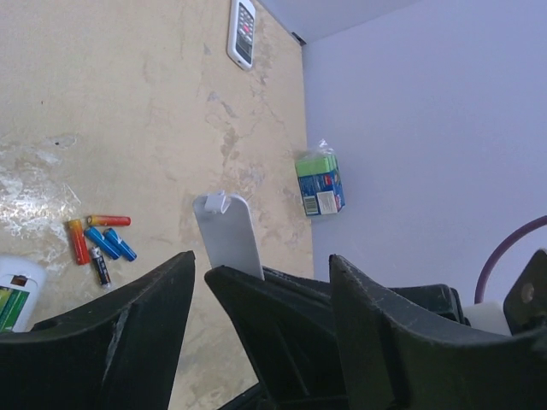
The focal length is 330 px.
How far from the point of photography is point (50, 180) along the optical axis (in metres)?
0.301

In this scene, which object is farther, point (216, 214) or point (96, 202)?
point (96, 202)

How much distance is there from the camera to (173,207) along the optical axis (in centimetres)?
42.3

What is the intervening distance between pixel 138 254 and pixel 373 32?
2.375 feet

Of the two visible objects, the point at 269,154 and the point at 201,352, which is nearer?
the point at 201,352

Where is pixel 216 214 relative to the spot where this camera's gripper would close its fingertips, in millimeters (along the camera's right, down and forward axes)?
(-21, -21, 8)

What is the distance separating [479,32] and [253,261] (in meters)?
0.757

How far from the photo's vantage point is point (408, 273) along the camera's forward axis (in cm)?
69.8

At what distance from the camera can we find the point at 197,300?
1.453 feet

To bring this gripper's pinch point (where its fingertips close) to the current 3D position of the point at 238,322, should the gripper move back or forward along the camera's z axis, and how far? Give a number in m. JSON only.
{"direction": "forward", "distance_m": 0.028}

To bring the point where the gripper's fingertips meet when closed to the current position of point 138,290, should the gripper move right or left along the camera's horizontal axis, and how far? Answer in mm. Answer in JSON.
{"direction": "left", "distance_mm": 33}

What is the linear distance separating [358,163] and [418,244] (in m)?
0.223

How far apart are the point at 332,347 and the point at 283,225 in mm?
497

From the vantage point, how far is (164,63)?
432 millimetres

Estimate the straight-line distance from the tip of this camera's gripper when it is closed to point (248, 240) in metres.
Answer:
0.016

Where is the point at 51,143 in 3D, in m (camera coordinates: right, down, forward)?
(-0.210, -0.059, 0.305)

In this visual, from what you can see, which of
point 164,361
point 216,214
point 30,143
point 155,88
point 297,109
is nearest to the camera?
point 164,361

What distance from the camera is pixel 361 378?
0.303 ft

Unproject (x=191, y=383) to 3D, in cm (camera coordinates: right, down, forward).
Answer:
(-11.1, 22.4, 42.1)

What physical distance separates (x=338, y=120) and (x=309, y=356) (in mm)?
706

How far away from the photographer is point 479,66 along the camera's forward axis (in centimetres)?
66.3

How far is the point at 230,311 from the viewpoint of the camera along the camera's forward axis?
0.176 metres

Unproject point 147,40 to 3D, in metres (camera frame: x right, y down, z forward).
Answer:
(-0.164, -0.208, 0.411)

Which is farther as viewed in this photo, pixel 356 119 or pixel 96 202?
pixel 356 119

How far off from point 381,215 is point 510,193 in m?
0.243

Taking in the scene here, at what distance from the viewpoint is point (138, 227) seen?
0.376 metres

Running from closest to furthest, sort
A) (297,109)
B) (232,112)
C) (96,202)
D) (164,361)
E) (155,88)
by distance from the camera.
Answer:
(164,361) → (96,202) → (155,88) → (232,112) → (297,109)
